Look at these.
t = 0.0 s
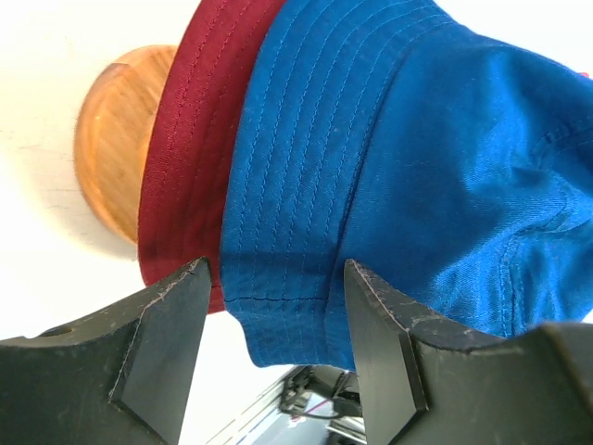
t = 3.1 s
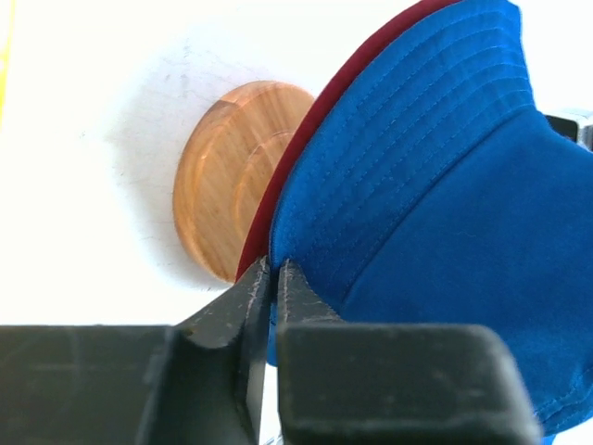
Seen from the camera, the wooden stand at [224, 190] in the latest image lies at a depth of 23 cm.
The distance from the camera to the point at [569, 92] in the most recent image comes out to 73 cm.
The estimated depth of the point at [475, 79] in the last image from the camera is 17 cm.
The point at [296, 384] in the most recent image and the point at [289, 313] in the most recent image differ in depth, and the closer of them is the point at [296, 384] in the most recent image.
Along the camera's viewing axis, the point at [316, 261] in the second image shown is 15 cm out.
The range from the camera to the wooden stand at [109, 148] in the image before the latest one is 23 cm.
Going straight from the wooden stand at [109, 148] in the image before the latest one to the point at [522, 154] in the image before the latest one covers 22 cm.
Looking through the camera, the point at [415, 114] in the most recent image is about 16 cm away.
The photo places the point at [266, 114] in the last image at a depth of 24 cm.
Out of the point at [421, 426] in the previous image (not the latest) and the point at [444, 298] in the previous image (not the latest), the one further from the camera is the point at [444, 298] in the previous image (not the latest).
